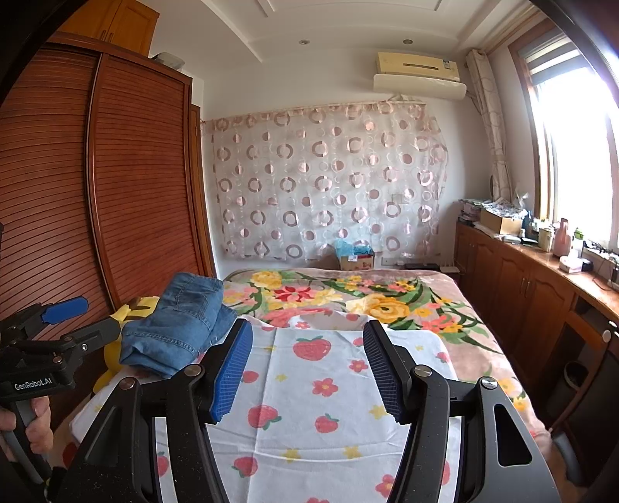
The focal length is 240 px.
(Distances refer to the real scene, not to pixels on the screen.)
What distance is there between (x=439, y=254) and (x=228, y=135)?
2476 mm

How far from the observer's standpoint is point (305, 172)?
210.8 cm

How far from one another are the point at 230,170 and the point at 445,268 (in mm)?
2331

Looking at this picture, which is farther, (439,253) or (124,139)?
(439,253)

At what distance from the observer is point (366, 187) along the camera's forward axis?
2.069 m

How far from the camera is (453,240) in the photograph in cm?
205.3

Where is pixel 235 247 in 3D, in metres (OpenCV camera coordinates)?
(-0.811, -0.196, 2.489)

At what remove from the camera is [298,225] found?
2290 mm

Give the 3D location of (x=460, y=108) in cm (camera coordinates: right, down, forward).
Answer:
(147.9, -154.2, 158.0)

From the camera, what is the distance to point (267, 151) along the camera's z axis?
2090mm

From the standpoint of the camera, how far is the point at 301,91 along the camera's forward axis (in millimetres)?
1836

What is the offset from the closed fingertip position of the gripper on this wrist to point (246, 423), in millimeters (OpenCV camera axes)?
(-102, 216, 177)

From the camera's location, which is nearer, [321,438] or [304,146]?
[321,438]

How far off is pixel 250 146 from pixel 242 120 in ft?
1.033

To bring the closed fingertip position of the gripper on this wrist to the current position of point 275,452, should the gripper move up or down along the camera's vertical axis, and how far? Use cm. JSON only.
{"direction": "down", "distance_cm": 23.3}

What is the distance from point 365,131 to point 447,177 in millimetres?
889

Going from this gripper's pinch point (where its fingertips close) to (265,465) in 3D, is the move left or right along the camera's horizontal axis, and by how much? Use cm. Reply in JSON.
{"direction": "left", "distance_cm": 6.2}

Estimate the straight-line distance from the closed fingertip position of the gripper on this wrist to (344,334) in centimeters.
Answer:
42.6

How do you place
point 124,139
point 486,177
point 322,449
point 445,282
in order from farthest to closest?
1. point 486,177
2. point 445,282
3. point 124,139
4. point 322,449

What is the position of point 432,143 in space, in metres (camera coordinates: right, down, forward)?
(1.158, -1.145, 1.785)

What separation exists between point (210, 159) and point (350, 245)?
174.5 cm

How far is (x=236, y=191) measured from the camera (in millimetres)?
2278

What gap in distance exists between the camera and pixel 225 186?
227.9cm

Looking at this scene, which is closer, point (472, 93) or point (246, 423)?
point (246, 423)

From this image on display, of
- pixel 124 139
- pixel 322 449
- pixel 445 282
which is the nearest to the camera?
pixel 322 449

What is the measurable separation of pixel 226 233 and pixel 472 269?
250.4 centimetres

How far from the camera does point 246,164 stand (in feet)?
7.104
